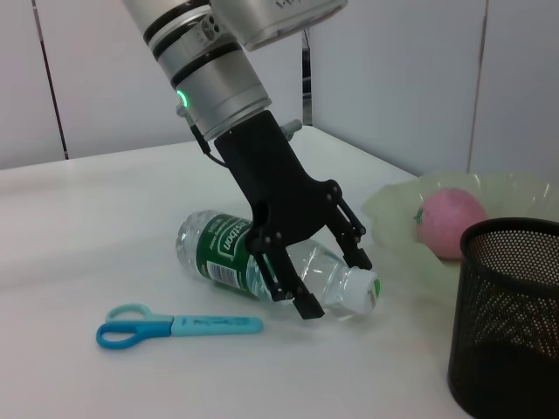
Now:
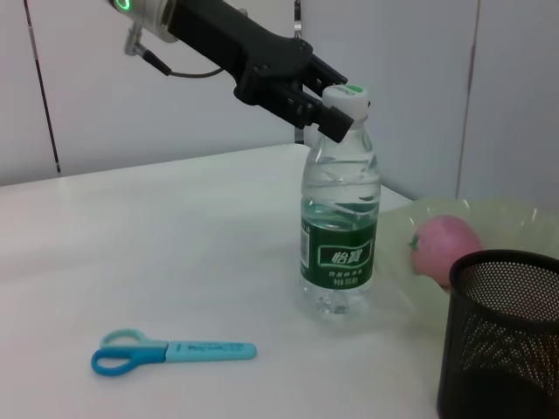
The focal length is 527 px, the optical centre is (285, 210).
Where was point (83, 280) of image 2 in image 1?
[87, 258]
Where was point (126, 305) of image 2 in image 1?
[131, 281]
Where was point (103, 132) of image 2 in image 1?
[106, 113]
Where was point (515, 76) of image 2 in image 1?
[524, 46]
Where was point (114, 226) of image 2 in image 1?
[119, 206]
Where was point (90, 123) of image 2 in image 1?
[93, 105]
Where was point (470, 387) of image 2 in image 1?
[479, 354]
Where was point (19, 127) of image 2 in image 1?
[22, 109]
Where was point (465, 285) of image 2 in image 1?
[474, 253]
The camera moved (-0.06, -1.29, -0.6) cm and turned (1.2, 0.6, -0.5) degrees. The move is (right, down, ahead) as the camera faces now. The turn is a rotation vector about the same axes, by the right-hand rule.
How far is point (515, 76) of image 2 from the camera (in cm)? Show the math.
Match in image 1: (524, 46)
Lens distortion: small
Corrected for the turn = (524, 46) rotated by (-1.2, -0.6, 0.5) degrees = (517, 61)
Disparity in y = 61 - 76 = -15 px
Pixels from centre = 61 - 210 = -149 px
Depth = (focal length * move down - pixels from centre * move ahead) / disparity = (527 * (-1.29) - (-149) * (-0.6)) / (-15) = (-679.83 - 89.4) / (-15) = -769.23 / (-15) = 51.3 cm
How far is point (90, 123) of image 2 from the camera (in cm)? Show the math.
Match in image 1: (93, 105)
Lens distortion: small
Corrected for the turn = (93, 105) rotated by (-1.2, -0.6, 0.5) degrees = (88, 114)
Disparity in y = 114 - 123 = -9 px, too small to triangulate
Depth by eye ~ 81.8 cm
